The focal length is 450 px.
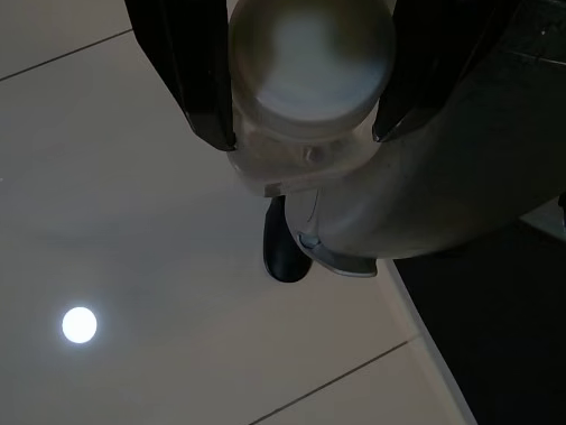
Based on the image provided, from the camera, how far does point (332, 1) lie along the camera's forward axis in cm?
9.0

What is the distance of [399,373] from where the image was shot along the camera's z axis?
60.7cm

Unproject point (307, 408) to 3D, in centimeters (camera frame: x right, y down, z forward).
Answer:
(3.1, 25.3, 57.8)

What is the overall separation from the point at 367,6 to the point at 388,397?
59.4cm

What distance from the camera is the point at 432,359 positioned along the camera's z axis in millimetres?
622

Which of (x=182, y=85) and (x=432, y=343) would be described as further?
(x=432, y=343)

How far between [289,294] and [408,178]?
474mm

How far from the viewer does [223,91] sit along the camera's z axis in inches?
3.43

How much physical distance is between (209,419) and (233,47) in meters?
0.564

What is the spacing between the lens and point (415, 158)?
125 millimetres

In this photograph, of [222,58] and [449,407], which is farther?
[449,407]

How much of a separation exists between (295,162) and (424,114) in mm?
46

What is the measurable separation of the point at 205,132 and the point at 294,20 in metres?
0.030

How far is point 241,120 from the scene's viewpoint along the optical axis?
11.2cm

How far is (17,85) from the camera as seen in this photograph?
590 mm

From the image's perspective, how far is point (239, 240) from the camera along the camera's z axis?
598 mm

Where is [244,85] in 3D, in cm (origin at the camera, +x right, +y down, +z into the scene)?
(-0.8, -2.8, 9.6)

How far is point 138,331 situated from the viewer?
565 millimetres

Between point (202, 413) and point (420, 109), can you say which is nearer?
point (420, 109)

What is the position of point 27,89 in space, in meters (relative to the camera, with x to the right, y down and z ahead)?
(-0.354, -0.171, 0.592)
